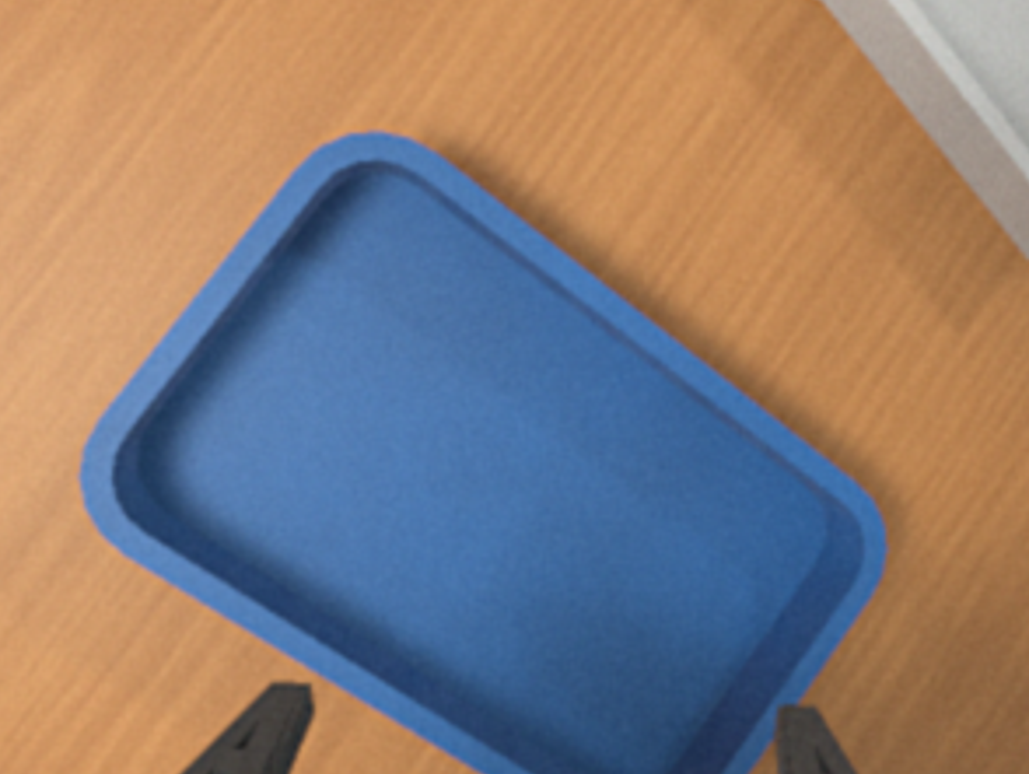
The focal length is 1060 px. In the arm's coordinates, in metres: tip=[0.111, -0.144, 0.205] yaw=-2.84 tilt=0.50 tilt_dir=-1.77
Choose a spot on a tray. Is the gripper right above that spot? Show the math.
Tray: pixel (484, 499)
Going straight down, the gripper lands at: (470, 529)
Offset right in the picture ≈ 0.003 m
Offset up in the picture ≈ 0.006 m
Picture right, in the arm's axes = (cos(yaw), sin(yaw)) = (cos(-2.84), sin(-2.84)) = (-0.955, -0.297)
Picture up, in the arm's axes = (-sin(yaw), cos(yaw)) = (0.297, -0.955)
Move = offset right · picture right + offset up · picture up = 0.003 · (-0.955, -0.297) + 0.006 · (0.297, -0.955) = (-0.001, -0.007) m
New position = tip + move = (0.111, -0.144) + (-0.001, -0.007) = (0.110, -0.151) m
Distance to move = √((-0.001)² + (-0.007)²) = 0.007 m
Lined up (within 0.02 m)? 0.007 < 0.02, so yes
